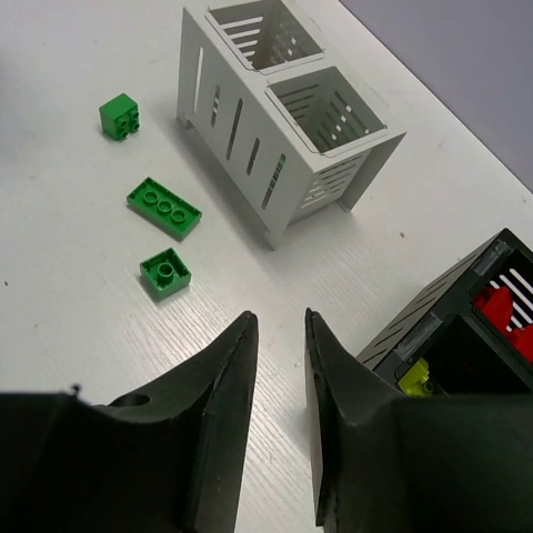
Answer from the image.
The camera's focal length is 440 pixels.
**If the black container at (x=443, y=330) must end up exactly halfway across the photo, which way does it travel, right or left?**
left

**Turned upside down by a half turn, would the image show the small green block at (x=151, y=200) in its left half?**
no

